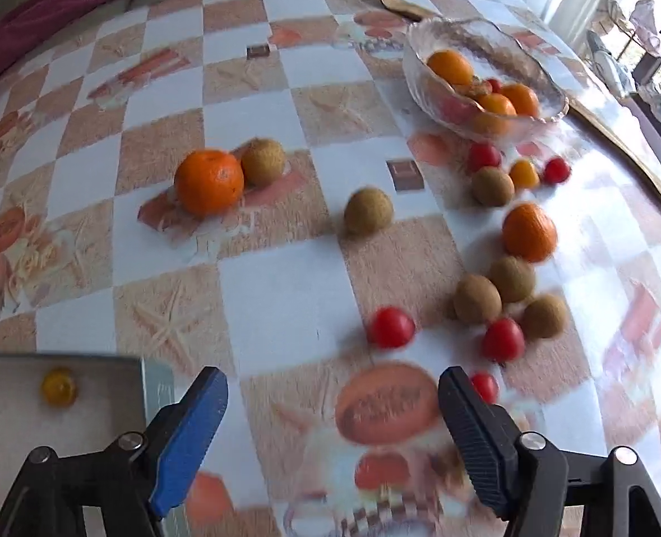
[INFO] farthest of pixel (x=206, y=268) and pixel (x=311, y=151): Pixel (x=311, y=151)
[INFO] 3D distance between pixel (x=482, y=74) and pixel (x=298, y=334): 10.2 inches
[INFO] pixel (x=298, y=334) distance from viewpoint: 6.5 inches
